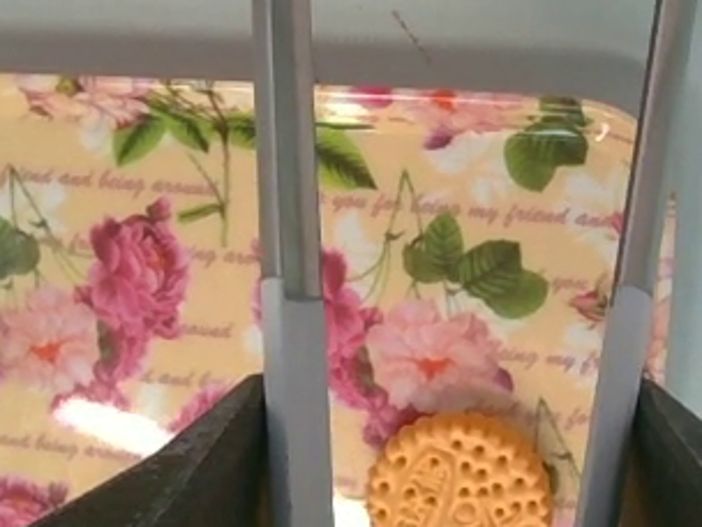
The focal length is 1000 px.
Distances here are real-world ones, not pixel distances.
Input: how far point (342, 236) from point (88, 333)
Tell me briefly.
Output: It comes to 7.6 cm.
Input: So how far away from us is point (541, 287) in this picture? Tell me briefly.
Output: Depth: 24.6 cm.
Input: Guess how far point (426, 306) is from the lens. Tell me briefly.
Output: 25.4 cm or so.
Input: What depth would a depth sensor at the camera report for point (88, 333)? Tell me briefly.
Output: 27.8 cm from the camera.
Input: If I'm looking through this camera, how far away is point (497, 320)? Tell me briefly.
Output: Roughly 25.0 cm.
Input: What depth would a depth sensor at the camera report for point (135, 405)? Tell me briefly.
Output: Looks like 27.8 cm.
